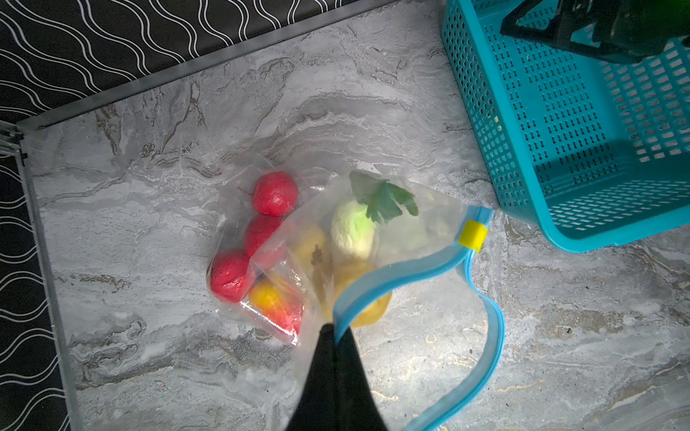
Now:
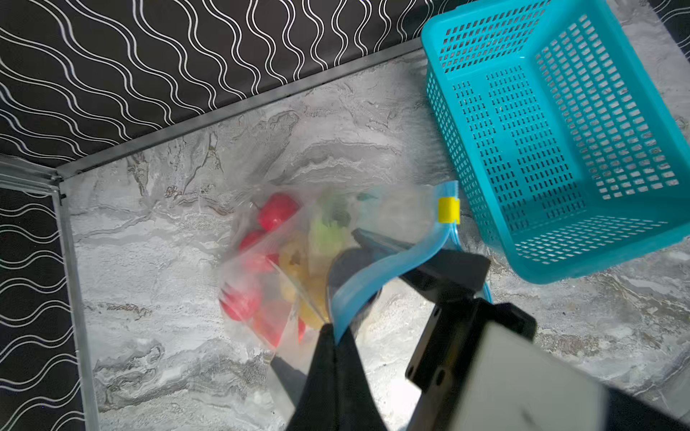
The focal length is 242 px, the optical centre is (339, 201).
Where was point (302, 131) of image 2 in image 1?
[298, 82]
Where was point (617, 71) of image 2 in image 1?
out of view
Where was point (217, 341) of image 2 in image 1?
[204, 315]
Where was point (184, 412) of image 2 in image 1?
[170, 390]
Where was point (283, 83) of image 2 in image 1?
[275, 27]
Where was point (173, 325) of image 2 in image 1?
[154, 299]
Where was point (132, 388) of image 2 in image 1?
[111, 364]
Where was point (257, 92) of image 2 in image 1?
[245, 37]
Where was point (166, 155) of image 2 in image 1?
[141, 109]
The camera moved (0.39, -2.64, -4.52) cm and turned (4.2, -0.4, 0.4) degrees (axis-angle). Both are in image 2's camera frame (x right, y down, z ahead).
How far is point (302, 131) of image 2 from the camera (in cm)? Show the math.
In image 1: (298, 82)
Lens distortion: small, but non-square pixels can throw off triangulation
Depth ~ 42.2 cm
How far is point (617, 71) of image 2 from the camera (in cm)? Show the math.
In image 1: out of view, so can't triangulate
Depth ~ 33.2 cm
